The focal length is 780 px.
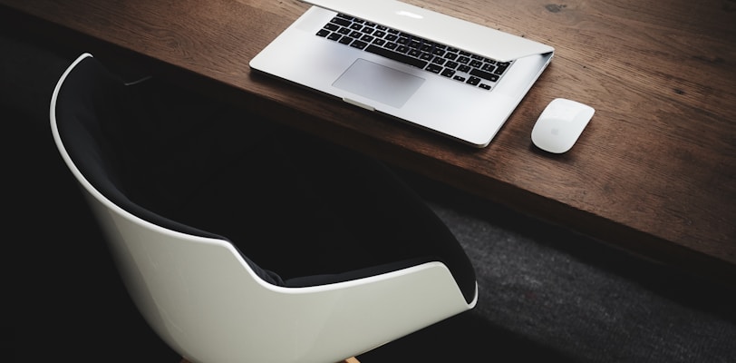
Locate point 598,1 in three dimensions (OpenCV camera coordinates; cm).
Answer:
(39, -30, 131)

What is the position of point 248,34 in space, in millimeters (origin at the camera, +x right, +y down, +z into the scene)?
(-190, -235, 1241)

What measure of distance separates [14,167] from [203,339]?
1207mm

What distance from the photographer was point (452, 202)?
76.5 inches

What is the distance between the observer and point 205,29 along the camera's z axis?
125cm

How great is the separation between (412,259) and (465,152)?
169 millimetres

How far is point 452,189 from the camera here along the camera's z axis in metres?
1.98

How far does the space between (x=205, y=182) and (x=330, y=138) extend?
0.29 m

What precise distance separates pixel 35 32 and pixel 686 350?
142 centimetres

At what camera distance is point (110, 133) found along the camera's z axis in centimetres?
106

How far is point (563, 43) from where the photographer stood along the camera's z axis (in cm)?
123

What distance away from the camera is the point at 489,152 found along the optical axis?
1.04 meters

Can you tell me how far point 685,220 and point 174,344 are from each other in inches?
27.9

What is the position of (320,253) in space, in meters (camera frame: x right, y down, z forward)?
(-0.07, 0.11, 1.22)

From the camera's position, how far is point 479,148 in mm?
1048

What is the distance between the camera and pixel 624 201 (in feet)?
3.24

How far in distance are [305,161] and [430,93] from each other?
314 mm

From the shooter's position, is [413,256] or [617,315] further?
[617,315]

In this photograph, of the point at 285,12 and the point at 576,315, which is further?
the point at 576,315

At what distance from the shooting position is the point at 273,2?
4.29 feet

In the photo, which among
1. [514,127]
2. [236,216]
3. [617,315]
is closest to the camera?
[514,127]

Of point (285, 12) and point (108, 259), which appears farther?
point (108, 259)

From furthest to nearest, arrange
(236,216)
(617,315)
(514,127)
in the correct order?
(617,315), (236,216), (514,127)
